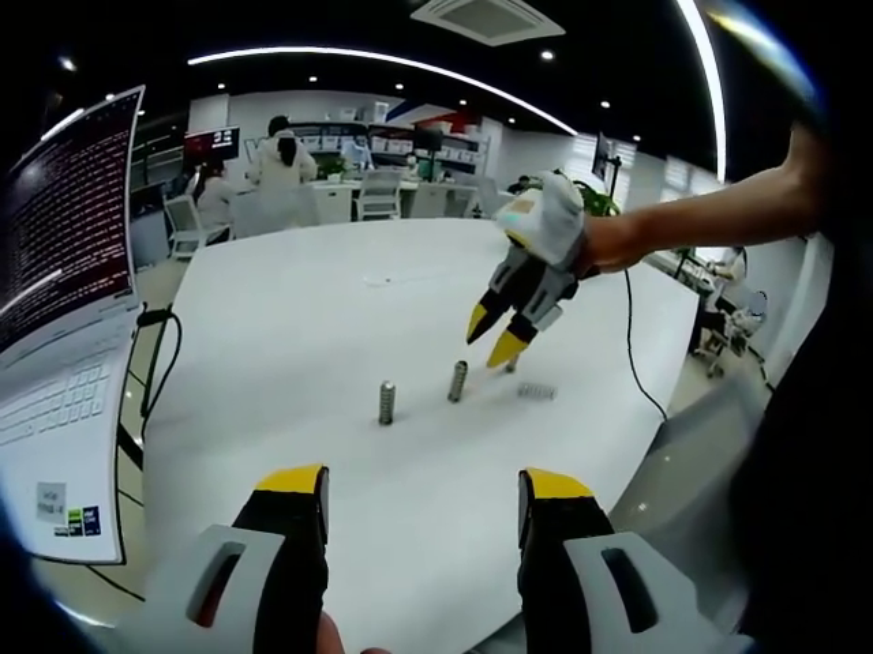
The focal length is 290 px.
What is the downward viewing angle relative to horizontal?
32°
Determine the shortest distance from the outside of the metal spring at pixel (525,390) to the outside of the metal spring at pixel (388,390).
17.8 centimeters
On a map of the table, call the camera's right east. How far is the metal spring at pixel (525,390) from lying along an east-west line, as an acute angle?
5°
